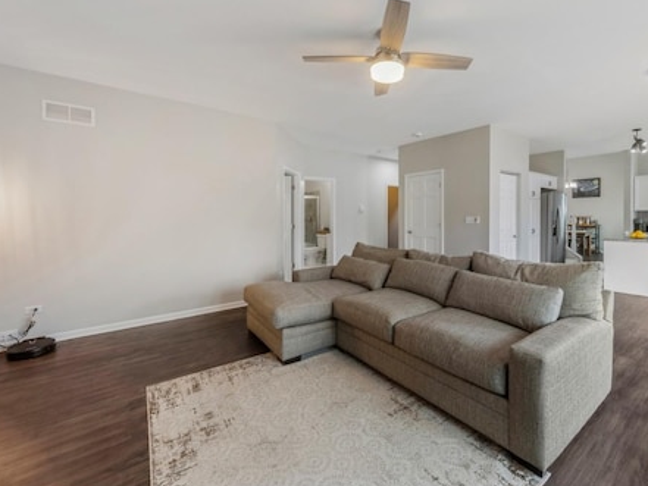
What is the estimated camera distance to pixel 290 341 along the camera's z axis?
2905 millimetres

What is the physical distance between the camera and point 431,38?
2258mm

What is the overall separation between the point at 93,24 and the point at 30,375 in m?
2.73

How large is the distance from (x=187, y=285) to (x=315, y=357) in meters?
2.06

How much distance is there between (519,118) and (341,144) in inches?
120

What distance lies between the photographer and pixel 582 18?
1.91 metres

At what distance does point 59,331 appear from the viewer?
144 inches

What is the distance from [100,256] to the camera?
12.4 feet

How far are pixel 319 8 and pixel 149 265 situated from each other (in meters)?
3.28

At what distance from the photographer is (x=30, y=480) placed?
186cm

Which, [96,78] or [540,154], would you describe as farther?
[540,154]

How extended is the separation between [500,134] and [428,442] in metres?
4.34

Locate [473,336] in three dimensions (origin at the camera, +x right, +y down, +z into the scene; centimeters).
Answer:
(96, 58, 202)

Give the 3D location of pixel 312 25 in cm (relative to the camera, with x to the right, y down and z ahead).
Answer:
(-6, -150, 219)

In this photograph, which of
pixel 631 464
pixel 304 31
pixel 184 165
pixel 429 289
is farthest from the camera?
pixel 184 165

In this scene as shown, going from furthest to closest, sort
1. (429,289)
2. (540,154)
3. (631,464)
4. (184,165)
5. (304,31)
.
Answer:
(540,154) → (184,165) → (429,289) → (304,31) → (631,464)

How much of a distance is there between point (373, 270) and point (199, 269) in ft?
7.33

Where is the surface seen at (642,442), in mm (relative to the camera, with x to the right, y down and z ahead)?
(1813, 1125, 1765)

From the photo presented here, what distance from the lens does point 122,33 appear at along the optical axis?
2484 mm

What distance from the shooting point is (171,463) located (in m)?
1.90

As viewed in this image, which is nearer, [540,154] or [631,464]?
[631,464]

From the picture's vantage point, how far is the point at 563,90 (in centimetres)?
310

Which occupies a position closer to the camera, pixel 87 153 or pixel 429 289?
pixel 429 289
